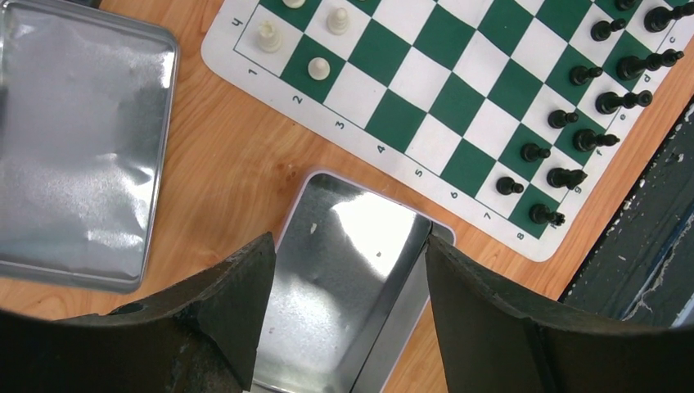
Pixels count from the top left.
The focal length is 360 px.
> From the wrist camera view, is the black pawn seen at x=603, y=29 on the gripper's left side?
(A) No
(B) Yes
(A)
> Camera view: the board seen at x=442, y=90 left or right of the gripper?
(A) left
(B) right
(B)
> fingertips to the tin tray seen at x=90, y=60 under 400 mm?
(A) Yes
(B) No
(A)
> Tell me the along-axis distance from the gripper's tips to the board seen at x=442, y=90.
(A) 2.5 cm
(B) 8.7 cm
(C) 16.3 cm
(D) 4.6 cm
(C)
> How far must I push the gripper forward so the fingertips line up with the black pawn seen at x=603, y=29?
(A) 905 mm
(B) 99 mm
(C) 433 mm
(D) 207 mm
(D)
